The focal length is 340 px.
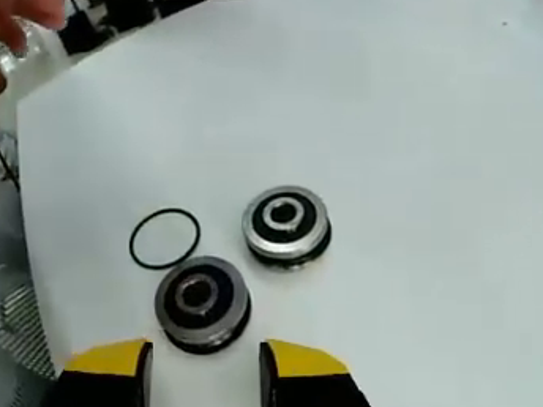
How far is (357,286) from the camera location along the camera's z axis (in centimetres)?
15.2

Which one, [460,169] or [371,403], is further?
[460,169]

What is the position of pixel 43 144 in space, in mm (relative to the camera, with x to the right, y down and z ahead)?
(-236, -60, 286)

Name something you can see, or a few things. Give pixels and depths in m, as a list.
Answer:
- bench (456, 122): 0.217 m

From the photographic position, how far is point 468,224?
16.2 centimetres

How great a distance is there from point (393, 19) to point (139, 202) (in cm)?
37.0

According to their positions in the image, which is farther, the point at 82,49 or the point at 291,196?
the point at 82,49

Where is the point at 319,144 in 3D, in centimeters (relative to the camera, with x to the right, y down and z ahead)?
(3.3, -3.9, 22.1)

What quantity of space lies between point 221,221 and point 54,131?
248mm

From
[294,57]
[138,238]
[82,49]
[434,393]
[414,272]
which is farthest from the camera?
[82,49]

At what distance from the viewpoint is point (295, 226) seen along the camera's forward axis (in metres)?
0.155

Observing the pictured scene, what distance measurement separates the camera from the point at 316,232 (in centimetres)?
15.4

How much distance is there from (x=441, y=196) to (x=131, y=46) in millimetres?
473

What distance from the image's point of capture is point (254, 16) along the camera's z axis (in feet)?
1.408

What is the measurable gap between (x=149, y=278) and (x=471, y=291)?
0.166 m

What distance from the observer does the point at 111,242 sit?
18.8 centimetres

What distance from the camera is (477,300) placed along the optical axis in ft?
0.442

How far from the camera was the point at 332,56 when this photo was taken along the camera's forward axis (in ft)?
1.002
